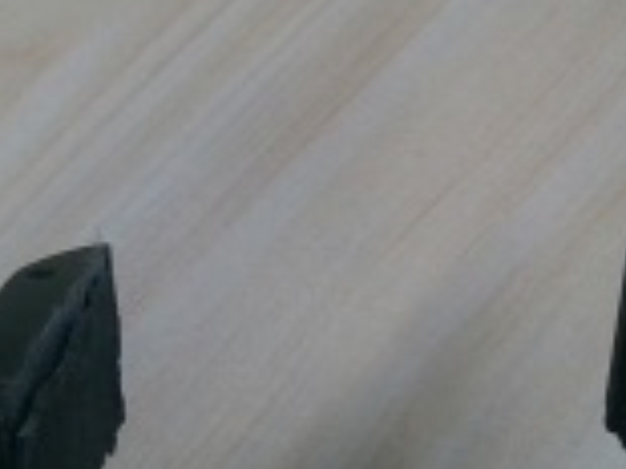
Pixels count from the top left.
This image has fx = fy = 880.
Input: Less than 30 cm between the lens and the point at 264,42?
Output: Yes.
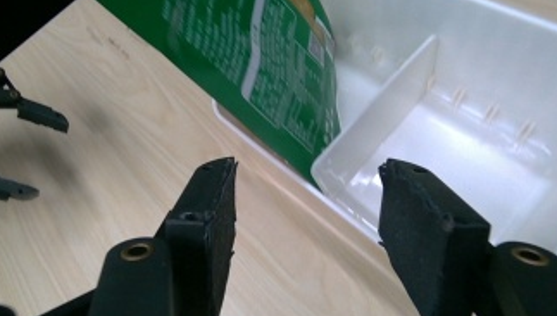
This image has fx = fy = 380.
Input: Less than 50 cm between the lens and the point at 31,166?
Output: Yes.
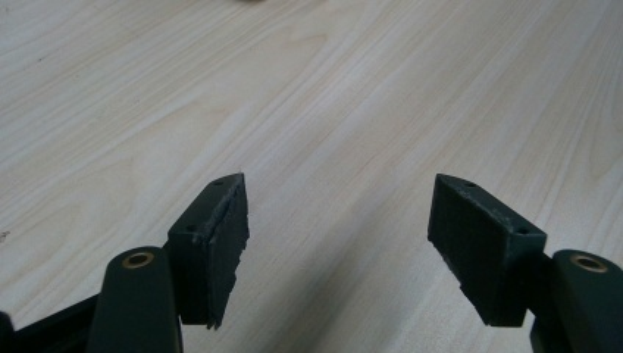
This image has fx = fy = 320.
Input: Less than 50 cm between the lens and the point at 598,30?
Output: Yes.
